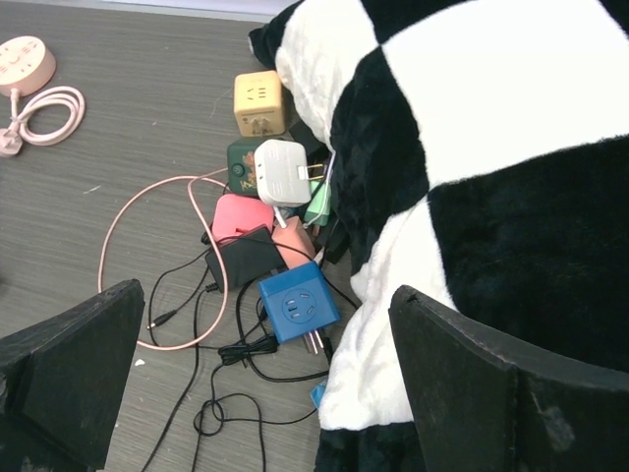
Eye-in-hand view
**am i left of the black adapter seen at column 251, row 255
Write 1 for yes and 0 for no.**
0

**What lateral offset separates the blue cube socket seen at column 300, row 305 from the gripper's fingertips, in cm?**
2.8 centimeters to the right

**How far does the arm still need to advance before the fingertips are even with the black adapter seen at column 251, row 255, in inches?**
approx. 7.2 inches

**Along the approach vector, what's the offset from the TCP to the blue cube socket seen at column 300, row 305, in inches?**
approx. 4.7 inches

